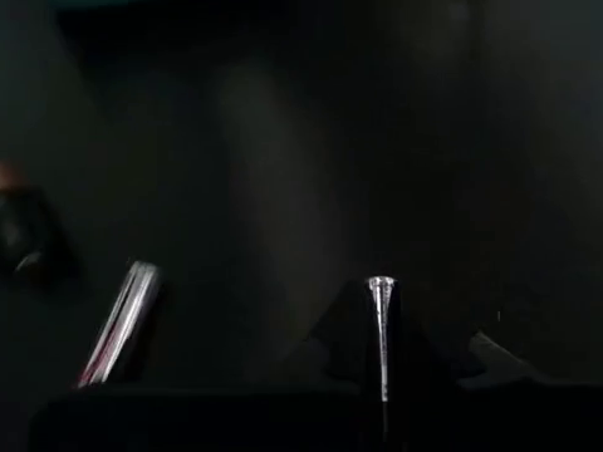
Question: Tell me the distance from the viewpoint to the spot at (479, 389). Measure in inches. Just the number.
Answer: 2.1

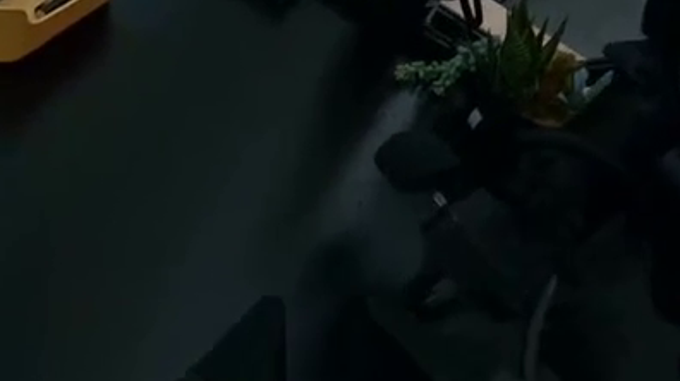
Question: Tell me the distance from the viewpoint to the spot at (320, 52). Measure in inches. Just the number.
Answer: 21.0

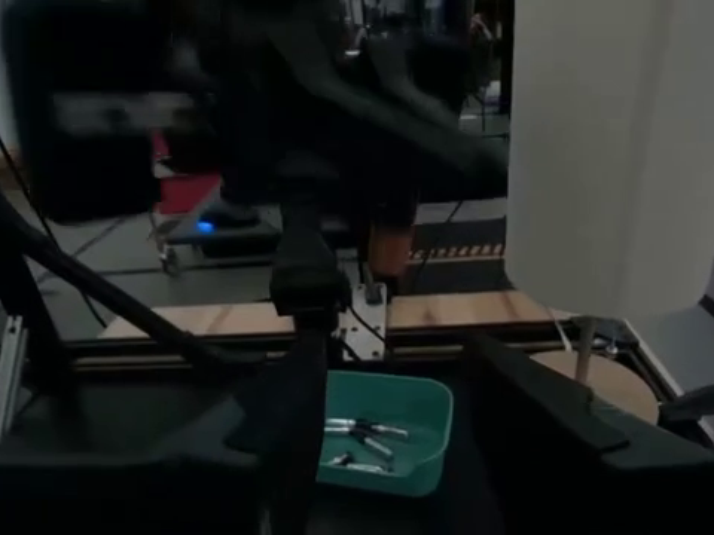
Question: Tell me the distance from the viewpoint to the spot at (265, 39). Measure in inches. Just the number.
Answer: 5.4

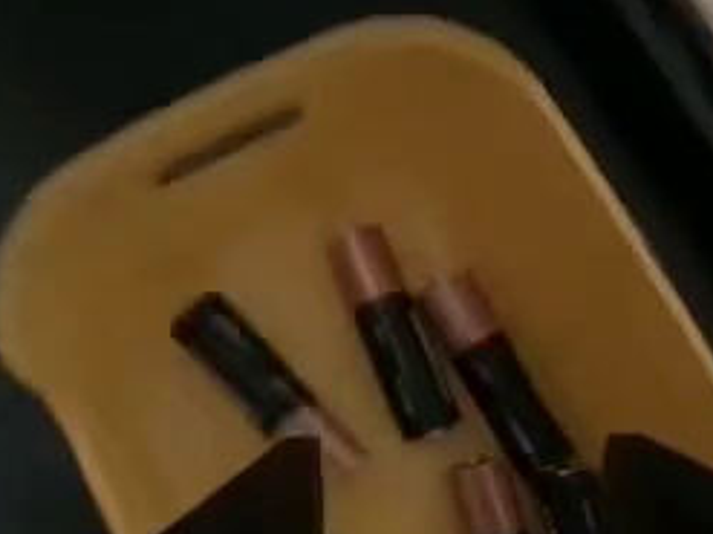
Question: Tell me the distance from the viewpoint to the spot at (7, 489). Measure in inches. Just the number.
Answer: 8.0

